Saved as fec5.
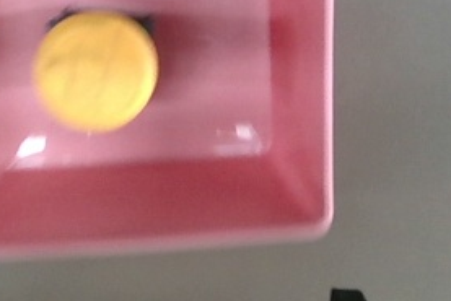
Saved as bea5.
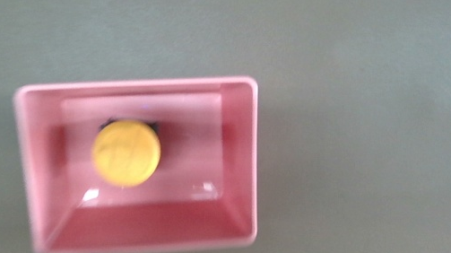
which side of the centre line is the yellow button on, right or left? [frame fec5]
left

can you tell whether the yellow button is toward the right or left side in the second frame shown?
left

